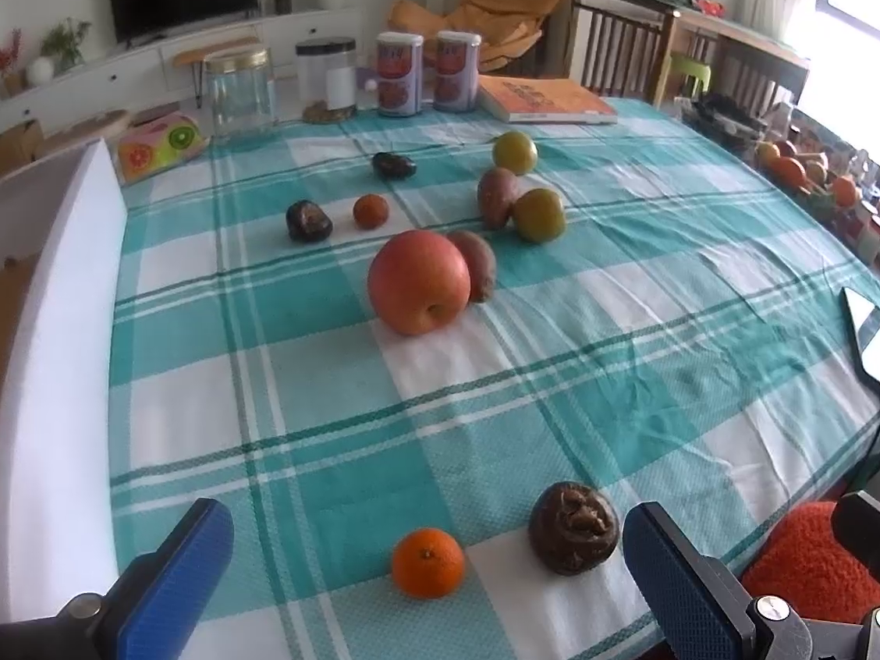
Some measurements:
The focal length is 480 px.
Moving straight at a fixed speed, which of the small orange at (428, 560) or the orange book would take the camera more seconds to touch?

The orange book

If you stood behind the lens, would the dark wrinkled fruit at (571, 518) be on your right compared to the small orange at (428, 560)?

Yes

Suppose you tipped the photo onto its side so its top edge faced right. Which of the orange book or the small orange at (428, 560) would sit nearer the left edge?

The small orange

